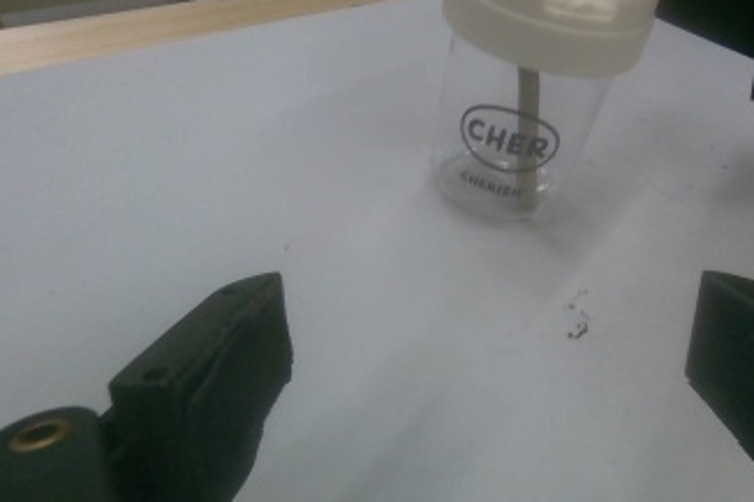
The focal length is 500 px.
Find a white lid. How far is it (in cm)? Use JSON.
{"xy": [567, 31], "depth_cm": 17.2}
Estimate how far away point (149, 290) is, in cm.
19.1
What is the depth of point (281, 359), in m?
0.089
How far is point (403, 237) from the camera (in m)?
0.235
